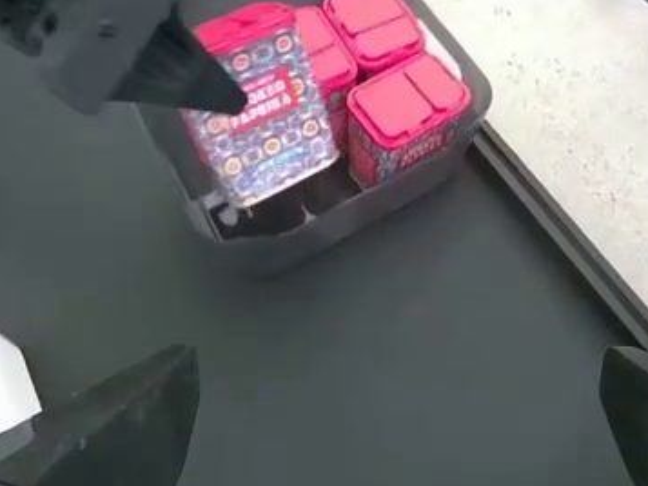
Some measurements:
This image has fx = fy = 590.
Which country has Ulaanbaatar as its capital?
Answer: Mongolia
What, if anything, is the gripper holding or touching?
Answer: A smoked paprika tin, it appears
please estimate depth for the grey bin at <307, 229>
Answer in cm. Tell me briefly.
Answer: Close to 35.8 centimetres.
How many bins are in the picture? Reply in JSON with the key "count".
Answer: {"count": 1}
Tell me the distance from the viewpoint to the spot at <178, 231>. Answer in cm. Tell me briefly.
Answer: 42.1 centimetres from the camera.
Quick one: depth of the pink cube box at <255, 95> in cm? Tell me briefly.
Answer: 28.8 centimetres.
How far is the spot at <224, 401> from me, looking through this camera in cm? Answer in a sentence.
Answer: I'd estimate 37.0 centimetres.
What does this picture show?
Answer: A dark grey bin of spice tins with pink lids sits on a dark surface, with black gripper parts around the edges of the view.
